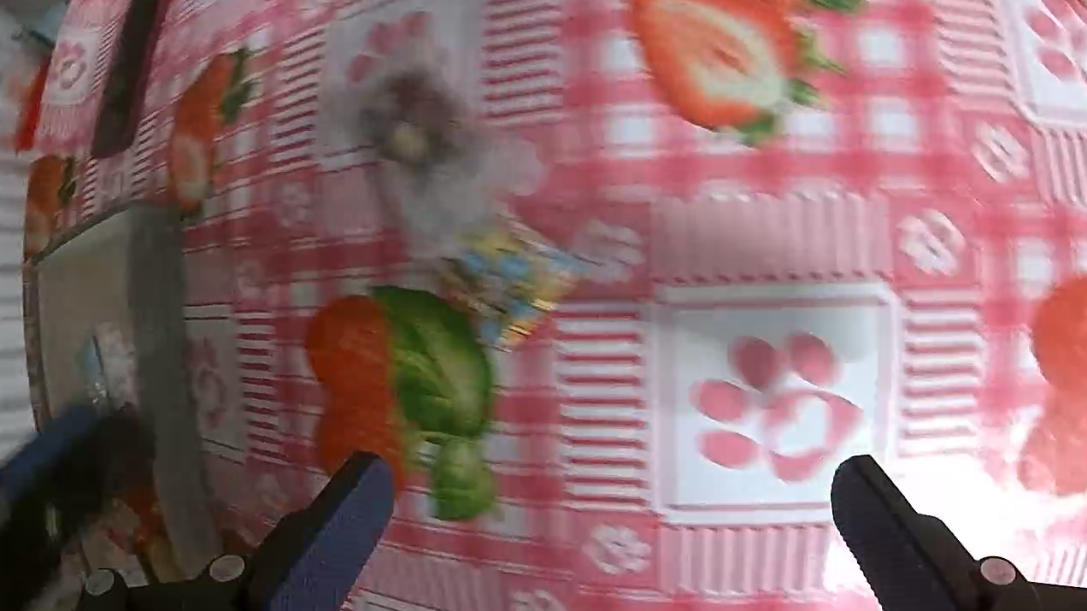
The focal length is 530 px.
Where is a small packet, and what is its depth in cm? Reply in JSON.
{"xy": [507, 273], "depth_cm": 12.2}
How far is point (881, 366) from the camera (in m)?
0.103
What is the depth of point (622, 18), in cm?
11.4
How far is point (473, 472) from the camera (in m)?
0.126
